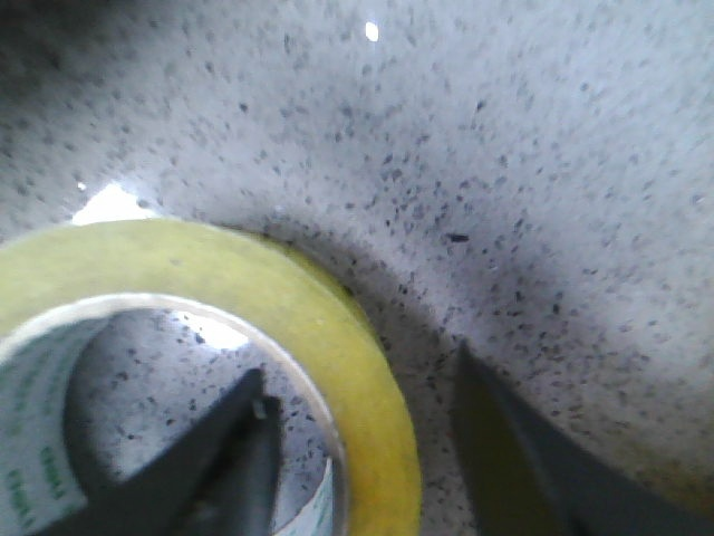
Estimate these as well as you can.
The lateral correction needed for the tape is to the left.
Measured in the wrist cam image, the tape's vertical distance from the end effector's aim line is 29 mm up.
